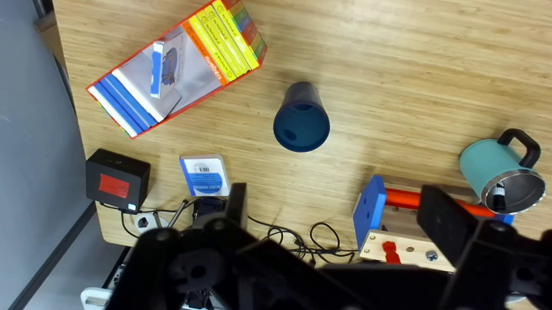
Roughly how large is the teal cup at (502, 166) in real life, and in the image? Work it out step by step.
Physical size: about 13.4 cm
Endpoints: (492, 139), (521, 211)
Size in the image = sqrt((521 - 492)^2 + (211 - 139)^2) = 78 px
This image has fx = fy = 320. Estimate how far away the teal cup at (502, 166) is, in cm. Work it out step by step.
Distance = focal length * physical size / size in the image = 320 * 13.4 / 78 = 55.0 cm
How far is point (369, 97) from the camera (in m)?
0.572
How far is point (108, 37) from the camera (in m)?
0.556
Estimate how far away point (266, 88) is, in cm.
58.1
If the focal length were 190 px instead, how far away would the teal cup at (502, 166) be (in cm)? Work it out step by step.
Distance = focal length * physical size / size in the image = 190 * 13.4 / 78 = 32.6 cm
